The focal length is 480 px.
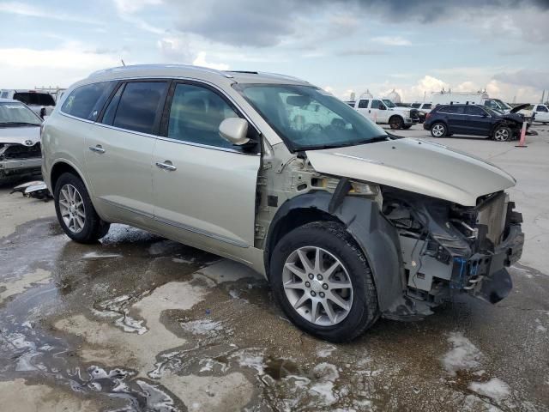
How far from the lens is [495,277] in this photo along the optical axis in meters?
3.34

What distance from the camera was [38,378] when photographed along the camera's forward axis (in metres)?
2.86

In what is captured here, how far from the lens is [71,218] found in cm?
533

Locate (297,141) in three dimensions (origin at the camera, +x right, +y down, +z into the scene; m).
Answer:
(0.17, -0.48, 3.54)

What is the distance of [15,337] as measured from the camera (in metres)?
3.33

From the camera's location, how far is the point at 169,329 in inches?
136

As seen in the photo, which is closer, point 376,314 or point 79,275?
point 376,314

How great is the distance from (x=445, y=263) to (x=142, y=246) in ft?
11.4

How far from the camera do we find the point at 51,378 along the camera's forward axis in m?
2.86

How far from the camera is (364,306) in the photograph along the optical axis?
303 cm

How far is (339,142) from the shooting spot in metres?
3.77

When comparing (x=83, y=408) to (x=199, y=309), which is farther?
(x=199, y=309)

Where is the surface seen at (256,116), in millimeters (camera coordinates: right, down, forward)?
(-139, -676, 3594)

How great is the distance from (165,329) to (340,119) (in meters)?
2.25

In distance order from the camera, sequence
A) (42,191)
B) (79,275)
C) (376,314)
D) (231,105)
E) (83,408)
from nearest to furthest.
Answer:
(83,408) → (376,314) → (231,105) → (79,275) → (42,191)

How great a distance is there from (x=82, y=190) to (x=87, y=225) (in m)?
0.38

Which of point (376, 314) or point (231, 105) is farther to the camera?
point (231, 105)

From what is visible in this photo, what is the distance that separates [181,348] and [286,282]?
84cm

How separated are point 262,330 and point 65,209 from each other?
3081mm

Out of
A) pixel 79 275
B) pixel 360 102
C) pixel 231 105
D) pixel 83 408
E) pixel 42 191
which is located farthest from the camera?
pixel 360 102

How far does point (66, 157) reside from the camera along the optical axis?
16.5 feet

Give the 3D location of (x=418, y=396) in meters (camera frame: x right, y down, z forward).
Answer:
(0.82, 1.09, 2.73)

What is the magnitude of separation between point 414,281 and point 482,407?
2.60 feet
